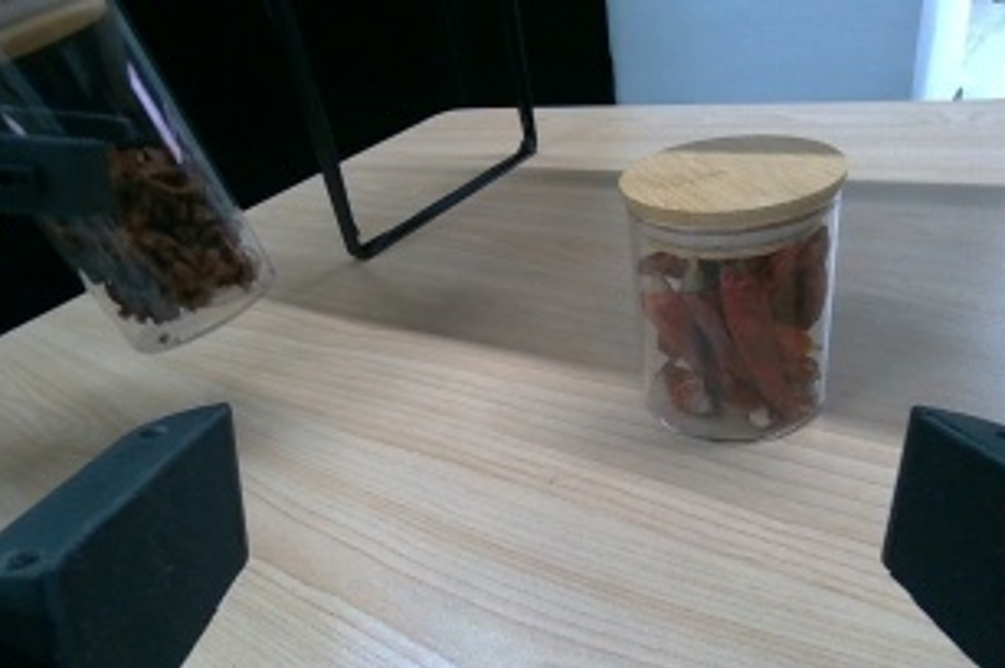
What does the jar seen at (728,198) measure lengthwise?

8.3 cm.

teleop here, will the jar seen at (728,198) fit between the pads at 10 cm open?

Yes.

What's the depth of the jar seen at (728,198) in this frame?

16.7 cm.

